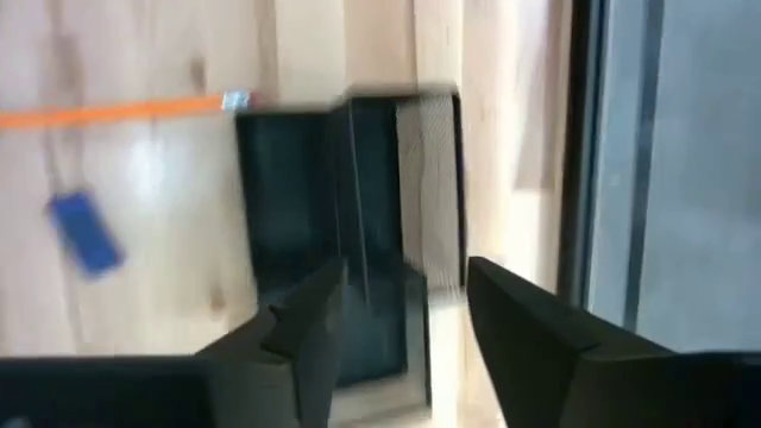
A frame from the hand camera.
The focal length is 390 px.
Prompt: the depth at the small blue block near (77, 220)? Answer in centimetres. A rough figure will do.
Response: roughly 24 centimetres

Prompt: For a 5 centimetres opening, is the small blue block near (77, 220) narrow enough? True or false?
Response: true

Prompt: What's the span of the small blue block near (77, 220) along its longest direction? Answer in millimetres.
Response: roughly 52 millimetres

